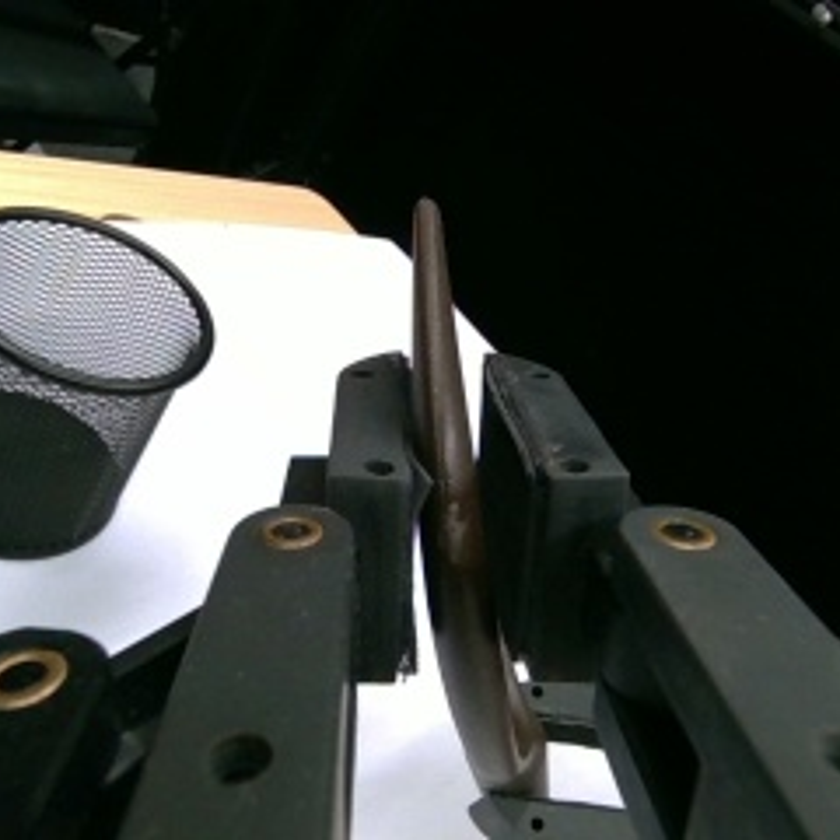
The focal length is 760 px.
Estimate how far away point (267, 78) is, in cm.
143.7
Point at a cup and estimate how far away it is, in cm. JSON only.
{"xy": [68, 341], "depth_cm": 30.5}
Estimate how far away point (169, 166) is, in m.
1.543
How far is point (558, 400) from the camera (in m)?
0.100
